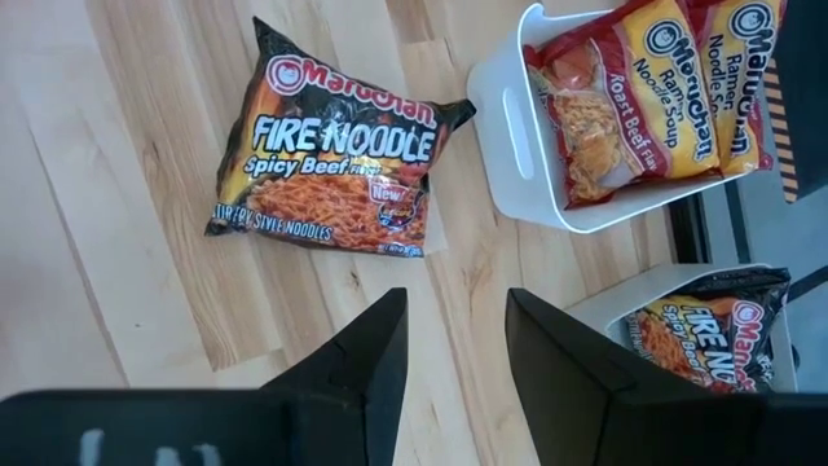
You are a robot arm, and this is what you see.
Query: On which side of the black Maruchan packet seen at (700,332), right or left as the camera sees it, should a brace go so it doesn't tip when the gripper pulls it sideways?
Result: Left.
Query: A point further along the ray from the dark red-black Fire Spicy packet seen at (338,143) past the black Maruchan packet seen at (700,332) lies on which side of the black Maruchan packet seen at (700,332), left or right?
Result: Right.
Query: If a scanner read this picture from top to bottom, which of the black Maruchan packet seen at (700,332) or the dark red-black Fire Spicy packet seen at (338,143) would get scanned last?
Result: The black Maruchan packet.
